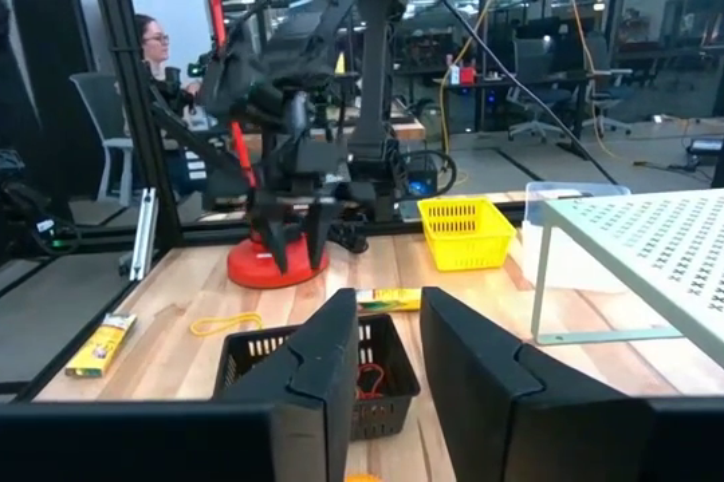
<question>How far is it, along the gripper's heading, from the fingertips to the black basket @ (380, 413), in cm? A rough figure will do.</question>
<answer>around 17 centimeters</answer>
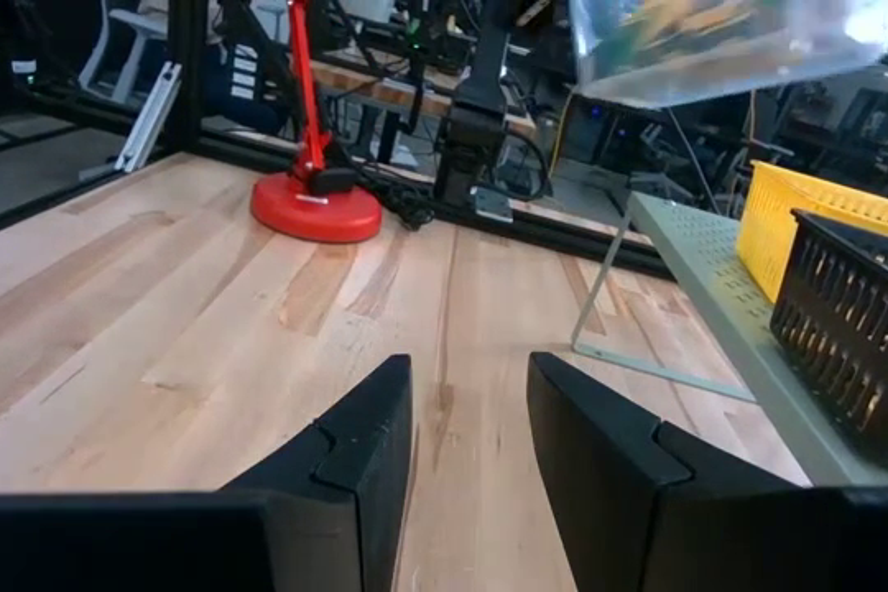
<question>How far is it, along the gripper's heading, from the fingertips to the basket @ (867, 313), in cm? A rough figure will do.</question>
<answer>around 6 centimeters</answer>
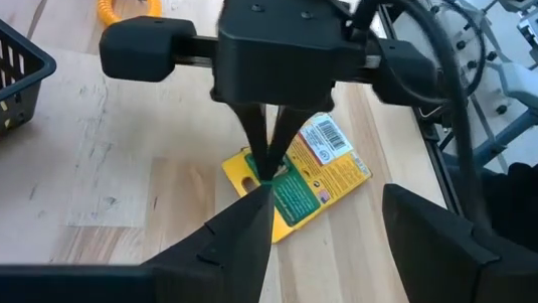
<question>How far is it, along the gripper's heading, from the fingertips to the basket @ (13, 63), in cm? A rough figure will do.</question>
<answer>around 8 centimeters</answer>
